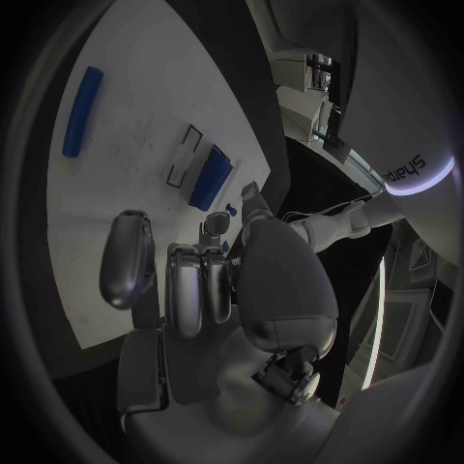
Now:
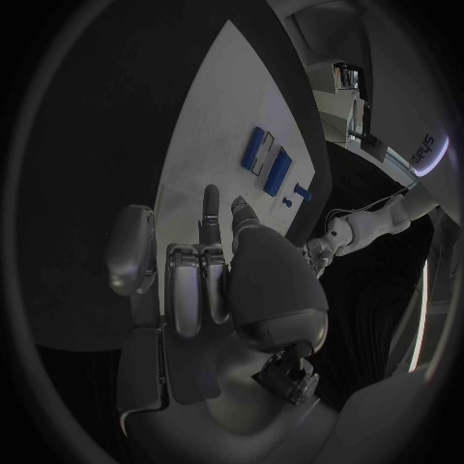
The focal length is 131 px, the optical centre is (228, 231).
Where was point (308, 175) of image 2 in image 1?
[262, 175]
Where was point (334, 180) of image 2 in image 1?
[294, 176]
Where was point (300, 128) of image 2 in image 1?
[250, 119]
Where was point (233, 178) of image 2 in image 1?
[142, 194]
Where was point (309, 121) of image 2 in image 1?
[265, 112]
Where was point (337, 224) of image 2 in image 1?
[293, 229]
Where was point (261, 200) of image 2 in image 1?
[191, 215]
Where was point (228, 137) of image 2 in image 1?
[125, 140]
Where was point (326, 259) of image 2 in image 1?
hidden
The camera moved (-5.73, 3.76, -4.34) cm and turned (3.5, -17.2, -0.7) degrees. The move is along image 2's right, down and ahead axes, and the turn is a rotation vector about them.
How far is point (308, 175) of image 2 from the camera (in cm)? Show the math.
Match in image 1: (262, 175)
Lens distortion: too large to triangulate
Depth ~ 31.6 cm
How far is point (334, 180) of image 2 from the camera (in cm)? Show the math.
Match in image 1: (294, 176)
Lens distortion: too large to triangulate
Depth ~ 103.7 cm
